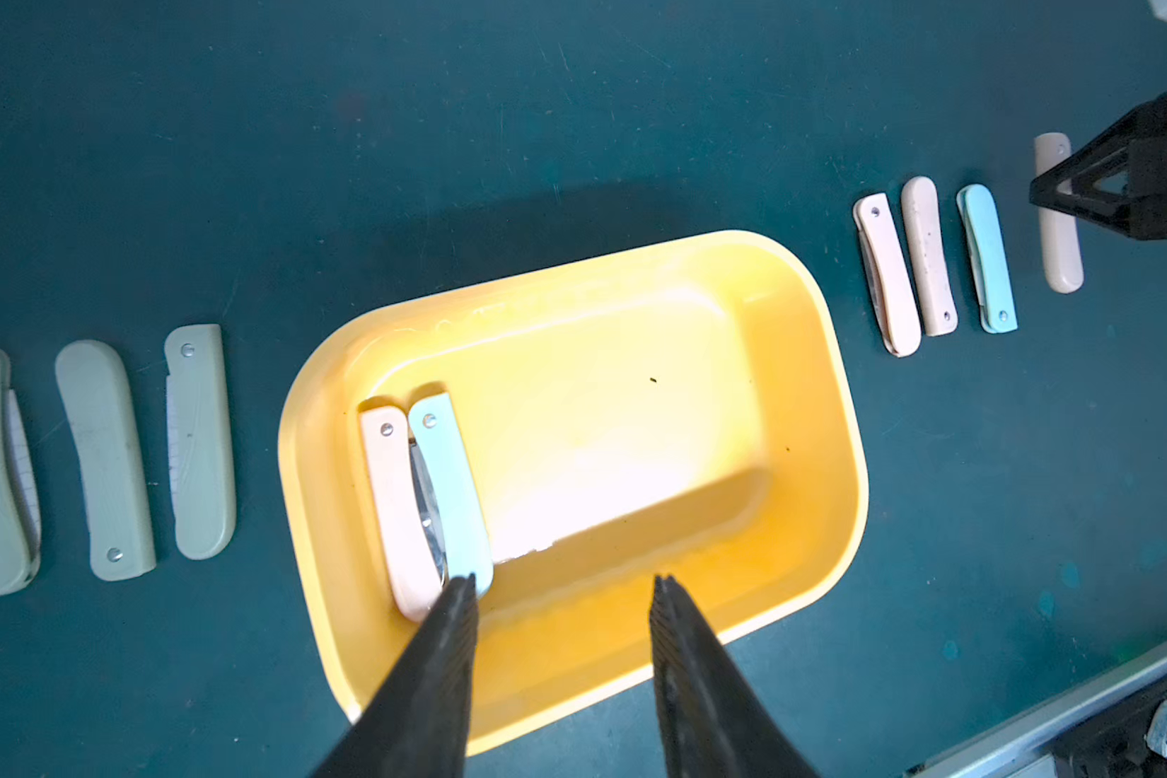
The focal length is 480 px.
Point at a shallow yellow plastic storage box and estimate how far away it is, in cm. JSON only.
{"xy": [643, 375], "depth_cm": 26.5}
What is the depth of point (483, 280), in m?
0.253
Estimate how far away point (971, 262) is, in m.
0.325
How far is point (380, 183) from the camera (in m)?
0.245
